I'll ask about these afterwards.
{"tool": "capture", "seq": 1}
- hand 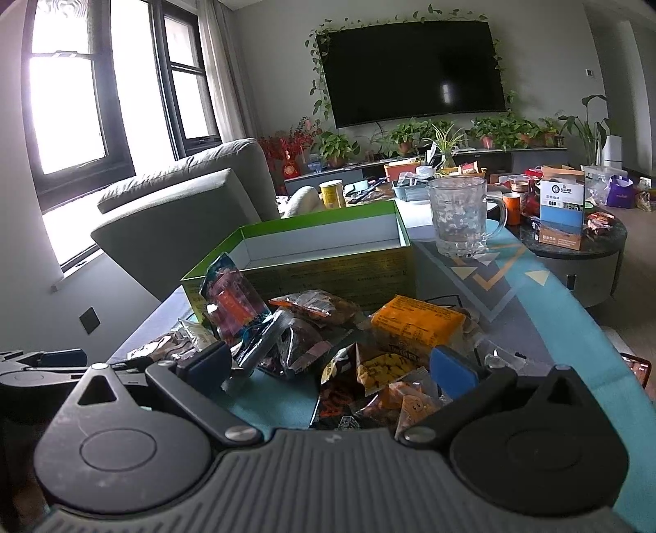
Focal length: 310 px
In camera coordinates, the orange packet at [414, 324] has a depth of 23.4 cm.
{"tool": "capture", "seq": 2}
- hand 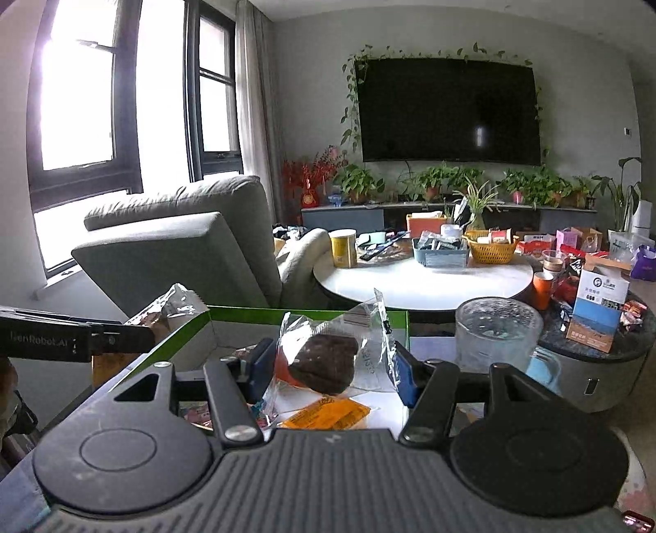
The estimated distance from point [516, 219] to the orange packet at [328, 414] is 252.3 cm.
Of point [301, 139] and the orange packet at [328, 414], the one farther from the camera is point [301, 139].
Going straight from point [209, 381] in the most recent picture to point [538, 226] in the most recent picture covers 274.6 cm.
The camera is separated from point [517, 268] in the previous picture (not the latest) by 33.5 cm.
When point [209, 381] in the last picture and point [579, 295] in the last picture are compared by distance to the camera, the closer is point [209, 381] in the last picture.
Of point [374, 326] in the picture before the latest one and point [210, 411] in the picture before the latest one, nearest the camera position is point [210, 411] in the picture before the latest one.
